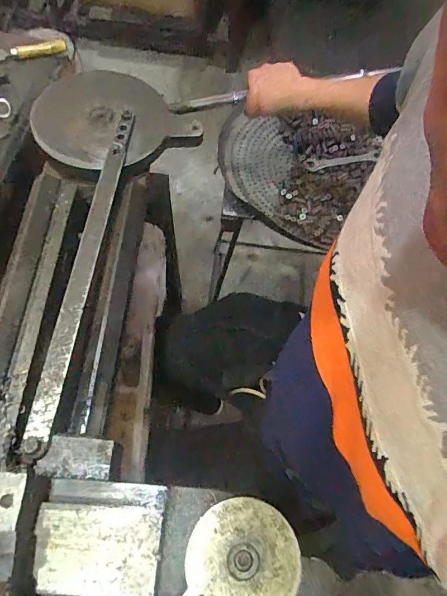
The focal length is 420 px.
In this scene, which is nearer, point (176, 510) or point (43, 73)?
point (176, 510)

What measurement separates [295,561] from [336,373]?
0.171 meters

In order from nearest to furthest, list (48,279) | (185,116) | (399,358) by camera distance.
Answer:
(399,358)
(48,279)
(185,116)

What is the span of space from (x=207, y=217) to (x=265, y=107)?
3.019ft

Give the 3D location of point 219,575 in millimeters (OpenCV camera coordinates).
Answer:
(-3, 241, 365)

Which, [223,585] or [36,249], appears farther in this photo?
[36,249]

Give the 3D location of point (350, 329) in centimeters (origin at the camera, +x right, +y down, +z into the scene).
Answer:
(9.3, 2.3, 30.7)

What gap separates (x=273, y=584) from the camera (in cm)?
36.4

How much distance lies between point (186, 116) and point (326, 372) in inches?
17.81

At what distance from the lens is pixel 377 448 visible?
277 millimetres

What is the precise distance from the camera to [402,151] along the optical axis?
0.285m

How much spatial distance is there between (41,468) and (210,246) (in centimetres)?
119.2

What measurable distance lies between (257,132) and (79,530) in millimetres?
737

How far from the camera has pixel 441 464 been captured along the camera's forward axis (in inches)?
8.95

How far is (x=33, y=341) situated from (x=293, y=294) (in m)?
1.068

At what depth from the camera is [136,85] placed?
619mm

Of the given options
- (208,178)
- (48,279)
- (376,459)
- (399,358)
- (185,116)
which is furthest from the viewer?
(208,178)

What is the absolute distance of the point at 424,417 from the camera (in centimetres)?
23.2

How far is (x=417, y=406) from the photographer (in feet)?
0.780

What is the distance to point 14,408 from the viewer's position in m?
0.467

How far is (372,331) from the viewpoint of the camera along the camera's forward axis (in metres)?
0.277

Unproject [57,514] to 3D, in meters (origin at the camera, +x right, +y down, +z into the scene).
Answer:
(-0.152, 0.199, 0.385)

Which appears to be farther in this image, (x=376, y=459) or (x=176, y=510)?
(x=176, y=510)
